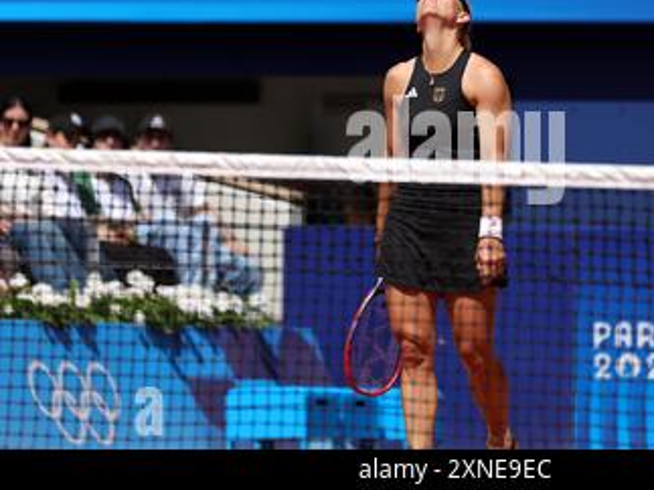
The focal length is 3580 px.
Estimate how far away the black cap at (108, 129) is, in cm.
2256.2
